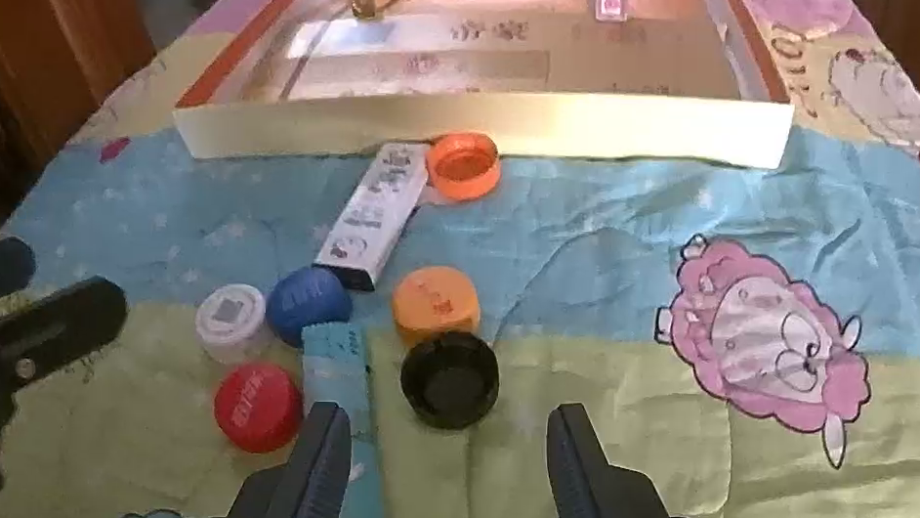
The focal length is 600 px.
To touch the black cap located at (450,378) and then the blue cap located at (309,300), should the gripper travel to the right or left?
Left

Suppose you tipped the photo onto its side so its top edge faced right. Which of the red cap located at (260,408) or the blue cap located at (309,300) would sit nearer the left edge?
The red cap

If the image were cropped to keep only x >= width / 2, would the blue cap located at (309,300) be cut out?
Yes

